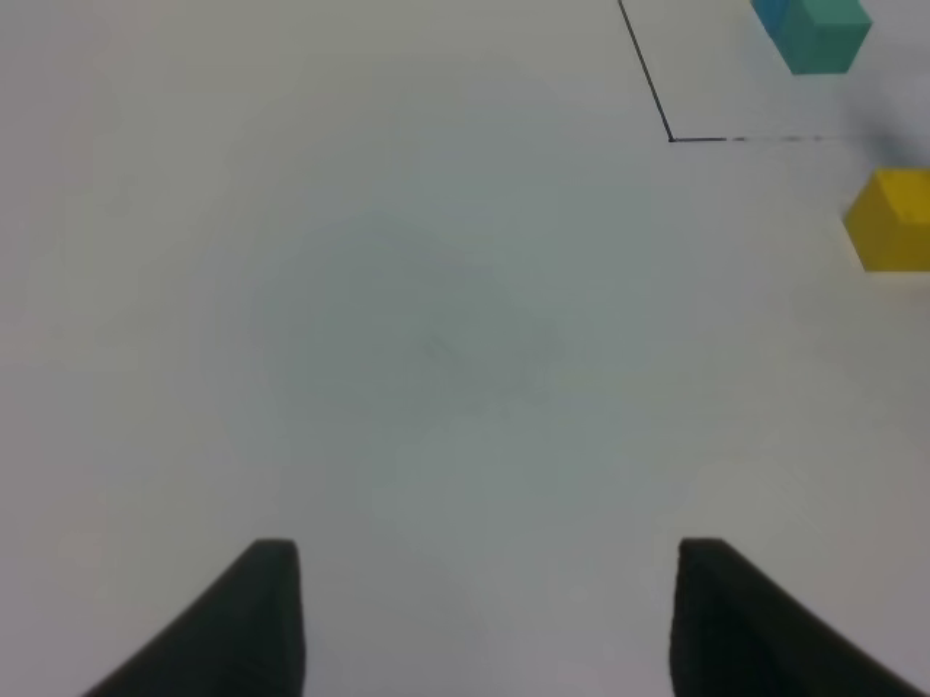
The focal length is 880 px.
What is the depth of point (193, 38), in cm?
57.6
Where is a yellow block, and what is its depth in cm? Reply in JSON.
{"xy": [890, 218], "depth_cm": 47.0}
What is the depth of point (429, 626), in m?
0.347
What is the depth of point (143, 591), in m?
0.348
